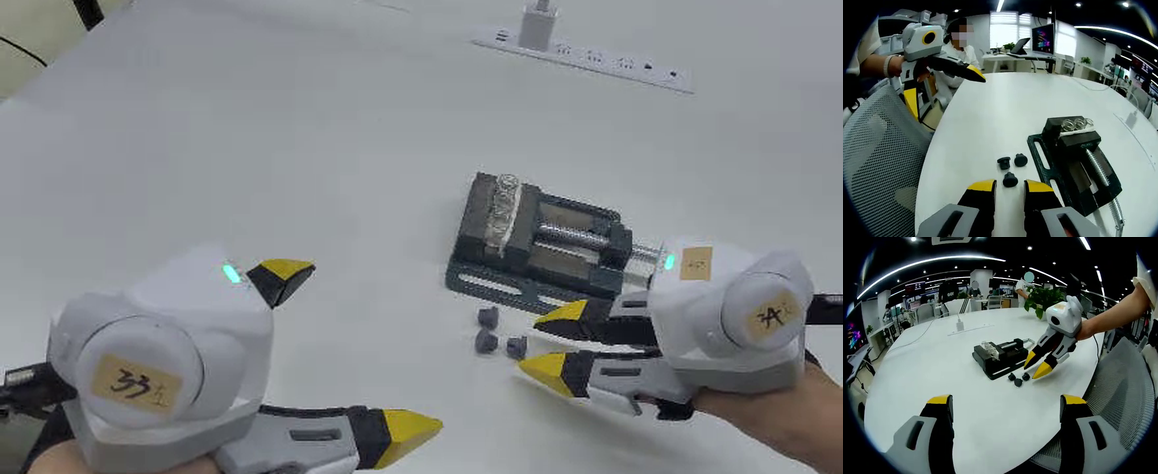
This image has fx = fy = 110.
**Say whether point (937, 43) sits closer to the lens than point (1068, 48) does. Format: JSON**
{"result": true}

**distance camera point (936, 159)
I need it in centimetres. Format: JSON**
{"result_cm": 15.6}

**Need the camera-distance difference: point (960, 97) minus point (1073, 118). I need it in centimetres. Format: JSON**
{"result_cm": 17.5}

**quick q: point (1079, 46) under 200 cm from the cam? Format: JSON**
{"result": false}

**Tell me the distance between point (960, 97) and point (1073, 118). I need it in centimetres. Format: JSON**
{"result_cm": 31.6}

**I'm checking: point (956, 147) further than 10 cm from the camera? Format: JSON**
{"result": true}

